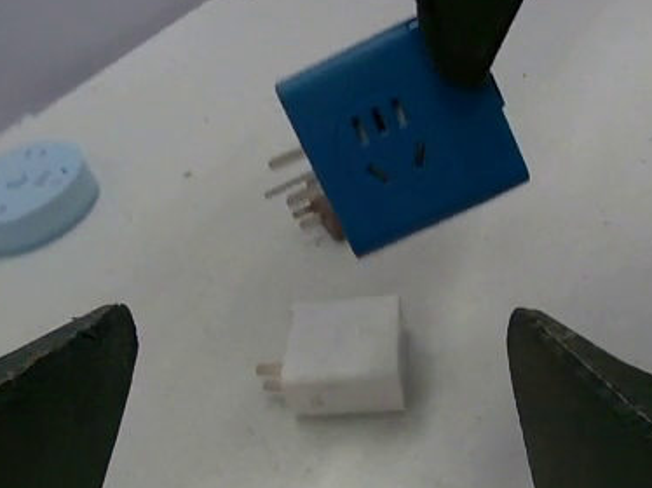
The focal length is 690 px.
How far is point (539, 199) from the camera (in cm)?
42.3
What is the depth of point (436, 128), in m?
0.20
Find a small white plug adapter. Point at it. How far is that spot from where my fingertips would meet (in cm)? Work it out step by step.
Where the fingertips would meet: at (317, 324), depth ≈ 14.9 cm
Small white plug adapter: at (342, 366), depth ≈ 31.9 cm
Ahead = object depth − fingertip depth = 31.9 − 14.9 = 17.0 cm
Right of the fingertips ≈ 0.5 cm
Down from the fingertips ≈ 3.9 cm
Total distance = √(ahead² + right² + down²) = √(17.0² + 0.5² + 3.9²) = 17.4 cm
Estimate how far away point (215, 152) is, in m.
0.53
